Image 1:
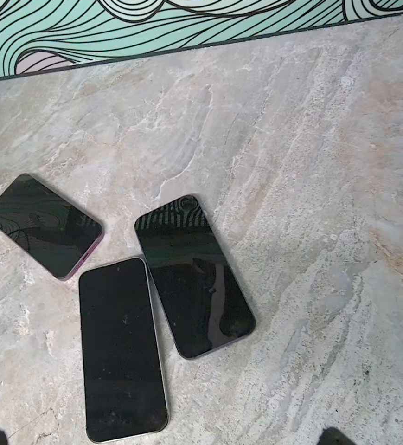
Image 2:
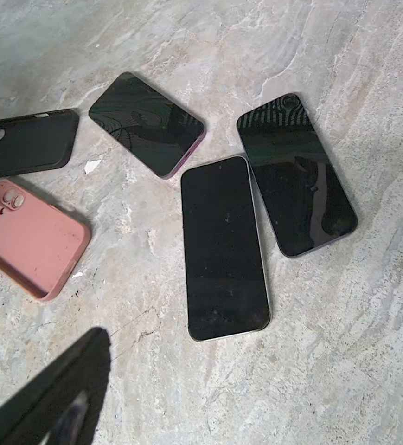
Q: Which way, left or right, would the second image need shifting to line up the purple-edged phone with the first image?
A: left
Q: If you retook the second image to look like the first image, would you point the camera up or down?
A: up
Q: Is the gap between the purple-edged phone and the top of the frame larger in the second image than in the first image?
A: no
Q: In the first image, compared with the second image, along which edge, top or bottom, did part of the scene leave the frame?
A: bottom
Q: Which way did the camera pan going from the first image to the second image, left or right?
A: left
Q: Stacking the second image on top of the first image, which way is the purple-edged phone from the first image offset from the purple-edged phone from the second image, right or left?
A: left
